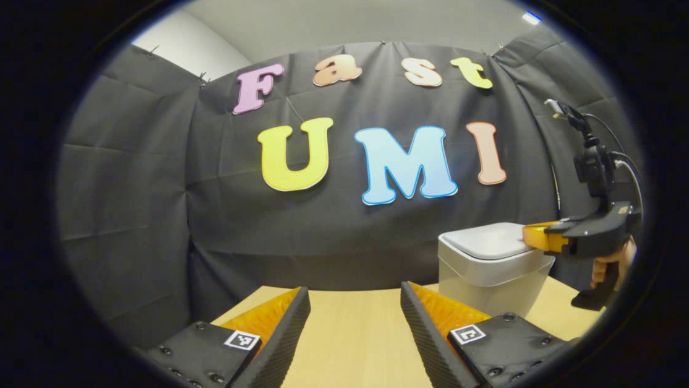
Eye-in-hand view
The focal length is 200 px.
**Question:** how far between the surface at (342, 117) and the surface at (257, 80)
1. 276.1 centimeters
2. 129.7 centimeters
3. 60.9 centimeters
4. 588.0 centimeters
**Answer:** 3

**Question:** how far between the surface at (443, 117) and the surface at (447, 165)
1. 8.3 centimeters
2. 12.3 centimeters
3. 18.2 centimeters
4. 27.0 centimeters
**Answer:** 4

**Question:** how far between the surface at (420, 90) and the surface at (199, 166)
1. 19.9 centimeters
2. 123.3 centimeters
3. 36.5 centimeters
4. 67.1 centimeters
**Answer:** 2

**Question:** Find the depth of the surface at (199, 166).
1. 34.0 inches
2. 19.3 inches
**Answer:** 1

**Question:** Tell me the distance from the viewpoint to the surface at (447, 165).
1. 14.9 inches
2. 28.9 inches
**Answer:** 2

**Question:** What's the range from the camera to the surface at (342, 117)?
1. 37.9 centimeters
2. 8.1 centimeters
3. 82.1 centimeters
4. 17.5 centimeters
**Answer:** 3

